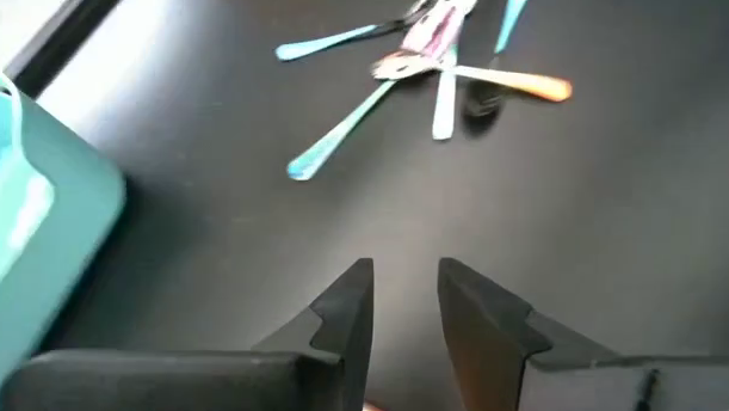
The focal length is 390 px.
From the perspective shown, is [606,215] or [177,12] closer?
[606,215]

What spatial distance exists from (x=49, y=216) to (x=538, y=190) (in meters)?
0.36

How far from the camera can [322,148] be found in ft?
1.10

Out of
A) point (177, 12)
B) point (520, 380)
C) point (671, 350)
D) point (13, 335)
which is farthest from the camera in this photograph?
point (177, 12)

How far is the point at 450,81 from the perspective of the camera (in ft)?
1.09

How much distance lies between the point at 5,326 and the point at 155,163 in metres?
0.16

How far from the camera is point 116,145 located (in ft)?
1.23

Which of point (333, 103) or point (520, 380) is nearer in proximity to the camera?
point (520, 380)

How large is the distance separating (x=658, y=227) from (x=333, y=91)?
0.922 ft

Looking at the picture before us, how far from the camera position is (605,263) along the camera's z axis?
0.27 metres

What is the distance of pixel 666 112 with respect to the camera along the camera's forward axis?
0.983 feet

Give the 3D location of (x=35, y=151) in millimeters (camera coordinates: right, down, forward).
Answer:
(-214, -35, 250)

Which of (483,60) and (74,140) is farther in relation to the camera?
(483,60)

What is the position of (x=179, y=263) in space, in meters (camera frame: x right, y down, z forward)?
(-0.155, 0.048, 0.323)

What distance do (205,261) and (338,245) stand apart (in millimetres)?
112

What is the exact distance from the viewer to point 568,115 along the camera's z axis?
31.2cm

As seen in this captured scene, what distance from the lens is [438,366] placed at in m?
0.27

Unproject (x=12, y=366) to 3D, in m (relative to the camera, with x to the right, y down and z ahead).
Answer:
(-0.270, 0.123, 0.297)

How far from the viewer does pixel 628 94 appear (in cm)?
30.9

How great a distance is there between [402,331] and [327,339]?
0.23 m

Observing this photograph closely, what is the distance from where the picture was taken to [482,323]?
7.3cm

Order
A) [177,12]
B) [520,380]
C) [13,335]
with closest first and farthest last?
[520,380] → [13,335] → [177,12]

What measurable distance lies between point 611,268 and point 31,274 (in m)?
0.42
